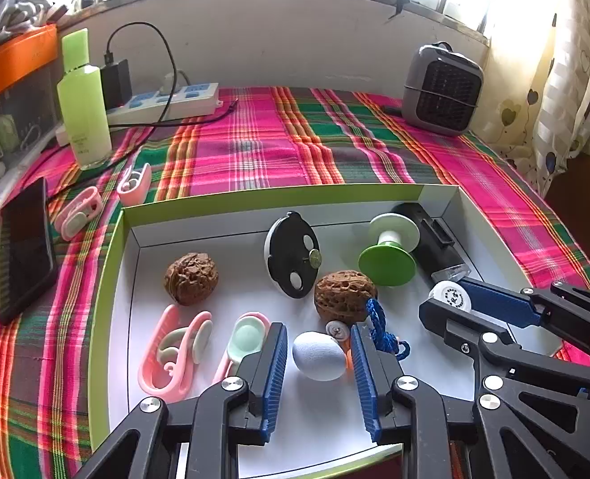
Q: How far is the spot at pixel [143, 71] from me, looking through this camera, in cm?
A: 39.1
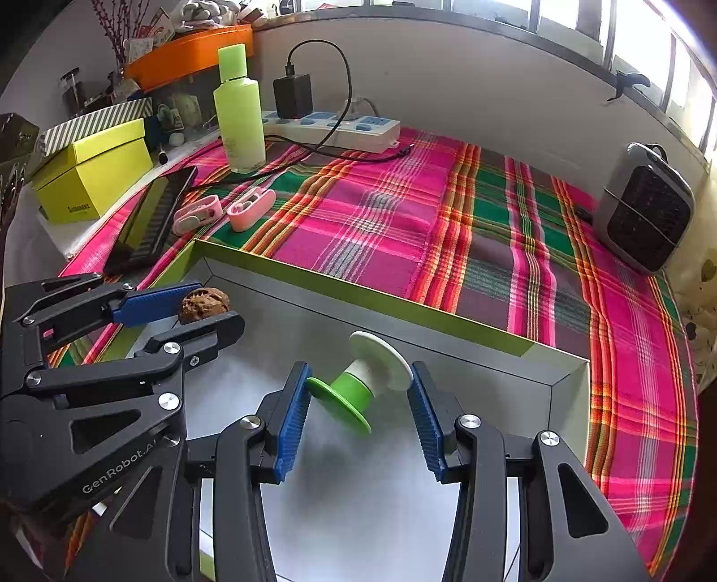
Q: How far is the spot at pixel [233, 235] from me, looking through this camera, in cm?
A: 20.3
